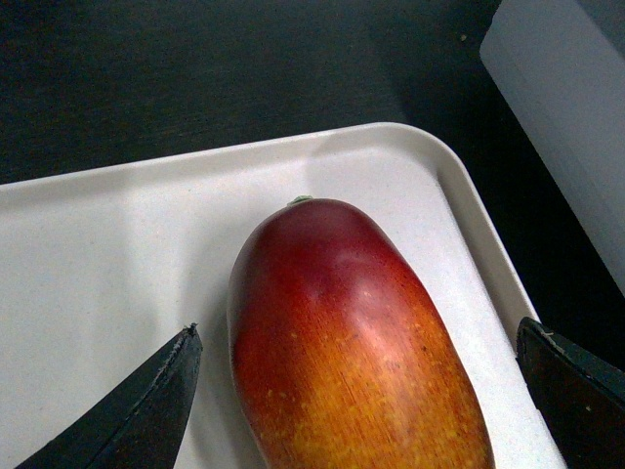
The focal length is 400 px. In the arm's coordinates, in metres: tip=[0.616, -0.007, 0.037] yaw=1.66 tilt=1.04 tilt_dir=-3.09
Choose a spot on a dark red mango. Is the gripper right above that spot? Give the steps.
Dark red mango: at (352, 342)
Going straight down, the gripper lands at: (356, 332)
Error right in the picture ≈ -0.003 m
Error up in the picture ≈ -0.006 m
Picture right, in the arm's axes = (cos(yaw), sin(yaw)) = (cos(1.66), sin(1.66)) = (-0.089, 0.996)
Picture up, in the arm's axes = (-sin(yaw), cos(yaw)) = (-0.996, -0.089)
Move = error right × picture right + error up × picture up = -0.003 × (-0.089, 0.996) + (-0.006) × (-0.996, -0.089) = (0.006, -0.002) m
Target = tip + move = (0.616, -0.007) + (0.006, -0.002) = (0.622, -0.009) m
Length of the move = √(0.006² + (-0.002)²) = 0.006 m
Lined up (within 0.02 m)? 0.006 < 0.02, so yes
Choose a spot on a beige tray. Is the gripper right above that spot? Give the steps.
Beige tray: at (117, 244)
Going straight down, the gripper lands at: (356, 332)
Error right in the picture ≈ -0.090 m
Error up in the picture ≈ 0.049 m
Picture right, in the arm's axes = (cos(yaw), sin(yaw)) = (cos(1.66), sin(1.66)) = (-0.089, 0.996)
Picture up, in the arm's axes = (-sin(yaw), cos(yaw)) = (-0.996, -0.089)
Move = error right × picture right + error up × picture up = -0.090 × (-0.089, 0.996) + 0.049 × (-0.996, -0.089) = (-0.041, -0.094) m
Target = tip + move = (0.616, -0.007) + (-0.041, -0.094) = (0.575, -0.101) m
Length of the move = √((-0.041)² + (-0.094)²) = 0.103 m
Lined up (within 0.02 m)? 0.103 ≥ 0.02, so no
